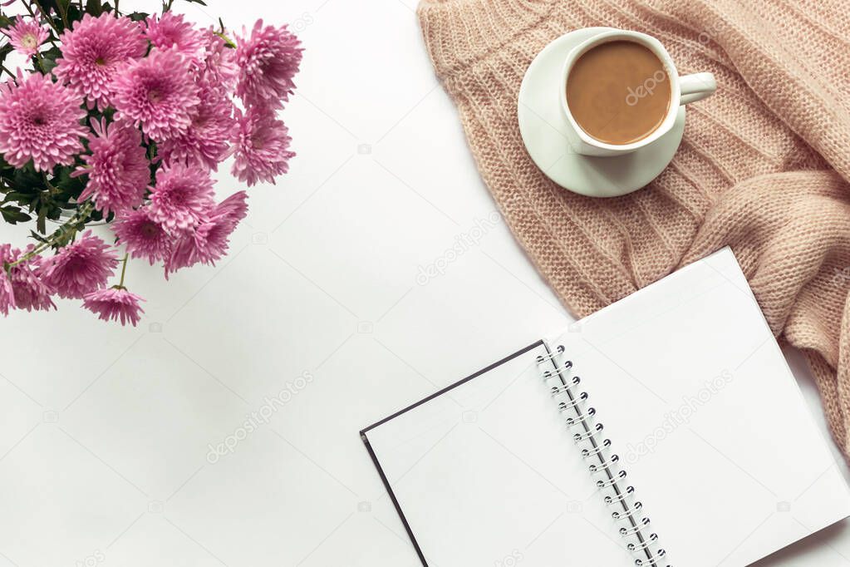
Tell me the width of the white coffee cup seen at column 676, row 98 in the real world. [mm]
It measures about 102 mm.
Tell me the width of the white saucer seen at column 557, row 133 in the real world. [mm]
It measures about 147 mm.
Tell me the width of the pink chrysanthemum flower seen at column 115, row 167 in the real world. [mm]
It measures about 56 mm.
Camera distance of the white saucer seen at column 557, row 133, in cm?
I'd say 89.5 cm.
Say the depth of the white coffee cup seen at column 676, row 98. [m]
Close to 0.839 m.
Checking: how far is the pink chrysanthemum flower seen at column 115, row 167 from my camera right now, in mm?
Depth: 610 mm.
